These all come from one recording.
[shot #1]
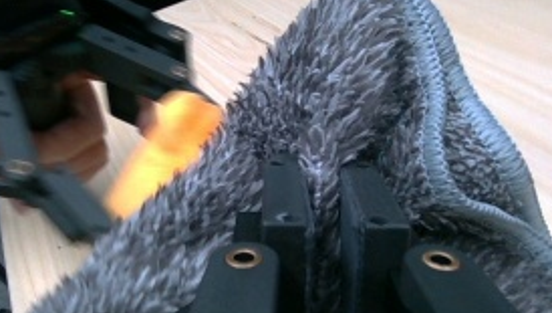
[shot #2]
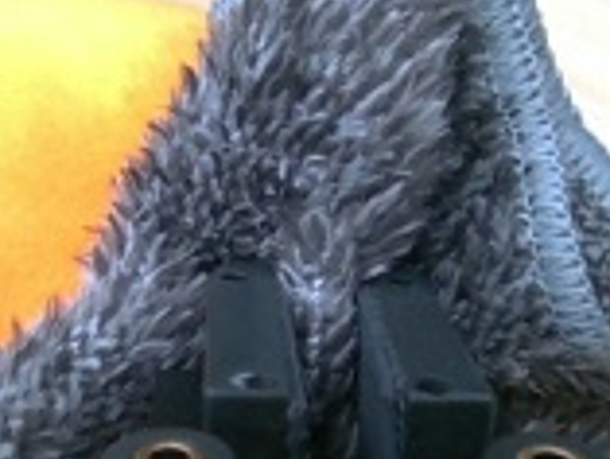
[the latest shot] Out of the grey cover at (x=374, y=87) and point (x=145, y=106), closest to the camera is the grey cover at (x=374, y=87).
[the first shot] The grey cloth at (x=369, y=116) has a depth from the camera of 9 centimeters.
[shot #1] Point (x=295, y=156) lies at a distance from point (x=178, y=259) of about 3 centimeters.
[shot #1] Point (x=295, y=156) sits 9 centimeters from the camera.
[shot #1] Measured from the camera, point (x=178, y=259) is 9 centimeters away.
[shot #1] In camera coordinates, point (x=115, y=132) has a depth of 36 centimeters.
